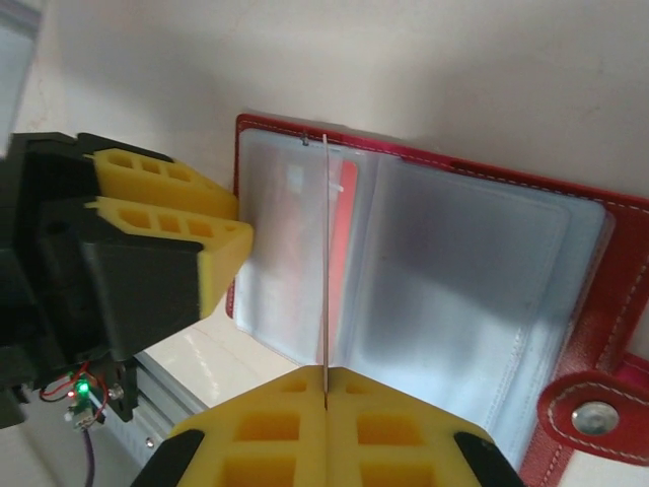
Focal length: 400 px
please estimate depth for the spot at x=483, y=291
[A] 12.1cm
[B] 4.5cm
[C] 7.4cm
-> A
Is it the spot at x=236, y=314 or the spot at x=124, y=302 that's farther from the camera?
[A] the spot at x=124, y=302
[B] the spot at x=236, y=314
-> B
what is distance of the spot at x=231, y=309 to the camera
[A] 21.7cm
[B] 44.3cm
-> A
